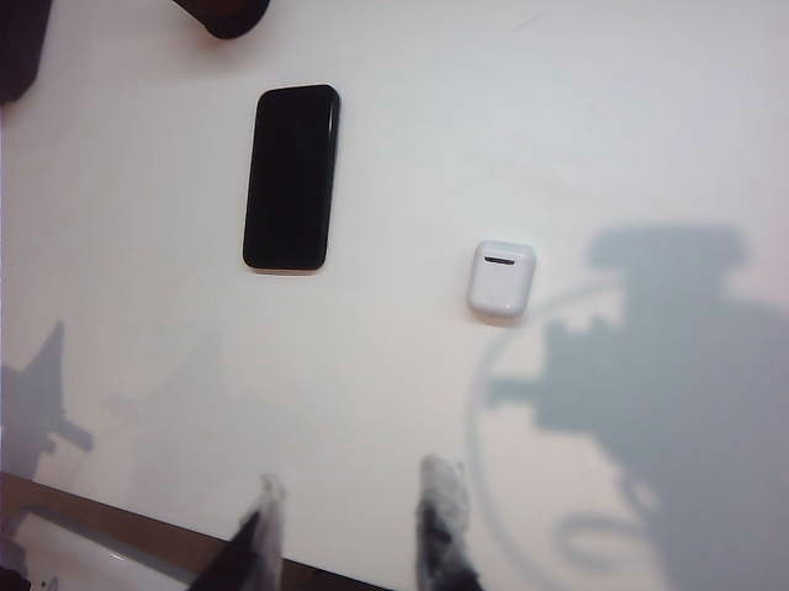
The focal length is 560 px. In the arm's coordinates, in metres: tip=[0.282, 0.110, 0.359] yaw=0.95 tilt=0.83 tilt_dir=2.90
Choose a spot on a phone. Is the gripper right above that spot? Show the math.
Phone: at (292, 176)
Where the gripper would land: (569, 437)
Offset right in the picture ≈ -0.223 m
Offset up in the picture ≈ 0.213 m
Picture right, in the arm's axes = (cos(yaw), sin(yaw)) = (cos(0.95), sin(0.95)) = (0.582, 0.813)
Picture up, in the arm's axes = (-sin(yaw), cos(yaw)) = (-0.813, 0.582)
Move = offset right × picture right + offset up × picture up = -0.223 × (0.582, 0.813) + 0.213 × (-0.813, 0.582) = (-0.303, -0.057) m
Goal = tip + move = (0.282, 0.110) + (-0.303, -0.057) = (-0.021, 0.053) m
Distance to move = √((-0.303)² + (-0.057)²) = 0.308 m
Lined up (within 0.02 m)? 0.308 ≥ 0.02, so no
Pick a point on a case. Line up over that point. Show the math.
Case: at (501, 277)
Where the gripper would land: (569, 437)
Offset right in the picture ≈ -0.040 m
Offset up in the picture ≈ 0.111 m
Picture right, in the arm's axes = (cos(yaw), sin(yaw)) = (cos(0.95), sin(0.95)) = (0.582, 0.813)
Picture up, in the arm's axes = (-sin(yaw), cos(yaw)) = (-0.813, 0.582)
Move = offset right × picture right + offset up × picture up = -0.040 × (0.582, 0.813) + 0.111 × (-0.813, 0.582) = (-0.114, 0.032) m
Goal = tip + move = (0.282, 0.110) + (-0.114, 0.032) = (0.168, 0.142) m
Distance to move = √((-0.114)² + 0.032²) = 0.118 m
Lined up before moving (within 0.02 m)? 0.118 ≥ 0.02, so no
